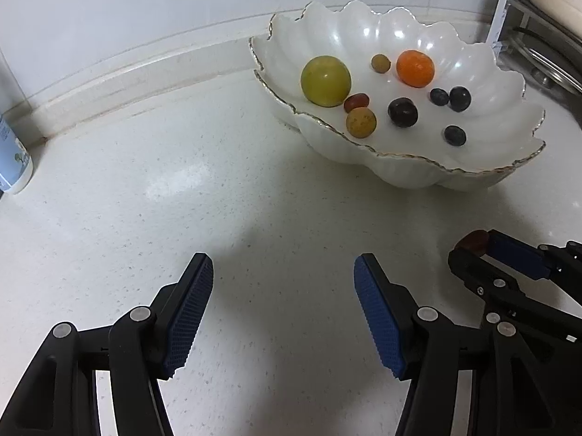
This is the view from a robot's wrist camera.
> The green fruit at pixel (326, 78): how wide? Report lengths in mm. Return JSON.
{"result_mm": 46}
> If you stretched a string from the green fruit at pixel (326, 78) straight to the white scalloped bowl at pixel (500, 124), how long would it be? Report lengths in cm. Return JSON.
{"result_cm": 17.7}
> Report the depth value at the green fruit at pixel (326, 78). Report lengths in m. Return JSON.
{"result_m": 0.237}
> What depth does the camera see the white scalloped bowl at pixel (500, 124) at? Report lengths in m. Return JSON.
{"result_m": 0.217}
